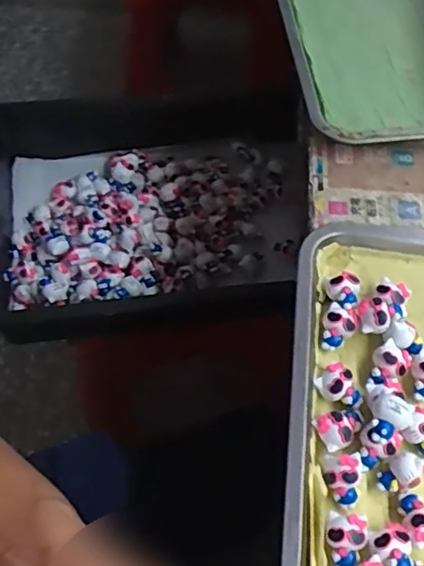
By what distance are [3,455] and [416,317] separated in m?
0.297

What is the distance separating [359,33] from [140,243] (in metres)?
0.327

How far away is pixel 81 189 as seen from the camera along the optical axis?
0.786 metres

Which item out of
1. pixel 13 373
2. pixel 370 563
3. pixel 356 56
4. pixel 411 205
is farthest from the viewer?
pixel 13 373

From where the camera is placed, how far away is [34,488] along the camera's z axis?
327 mm

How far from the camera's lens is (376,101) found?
0.561m

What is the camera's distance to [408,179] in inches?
20.25

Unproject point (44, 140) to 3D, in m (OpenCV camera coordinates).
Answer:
(-0.215, -0.184, 0.812)

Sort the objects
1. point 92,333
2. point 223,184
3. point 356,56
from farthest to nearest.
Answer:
point 223,184 > point 92,333 > point 356,56

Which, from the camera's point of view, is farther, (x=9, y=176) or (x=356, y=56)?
(x=9, y=176)

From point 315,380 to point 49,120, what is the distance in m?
0.551

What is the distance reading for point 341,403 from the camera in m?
0.400

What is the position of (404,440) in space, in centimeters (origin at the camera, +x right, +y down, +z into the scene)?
(12.9, 10.6, 38.6)

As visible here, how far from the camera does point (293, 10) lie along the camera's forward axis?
612 mm

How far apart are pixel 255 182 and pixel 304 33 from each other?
0.243 metres

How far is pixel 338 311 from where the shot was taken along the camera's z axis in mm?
429

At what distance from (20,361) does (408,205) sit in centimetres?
87.4

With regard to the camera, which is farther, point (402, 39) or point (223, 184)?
point (223, 184)

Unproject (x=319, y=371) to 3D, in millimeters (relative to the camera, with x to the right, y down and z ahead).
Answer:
(76, 63, 417)

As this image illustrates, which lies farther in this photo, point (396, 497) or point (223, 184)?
point (223, 184)

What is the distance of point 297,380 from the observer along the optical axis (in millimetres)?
397

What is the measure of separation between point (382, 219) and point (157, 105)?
41.2 cm

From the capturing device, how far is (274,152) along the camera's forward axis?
0.825 metres
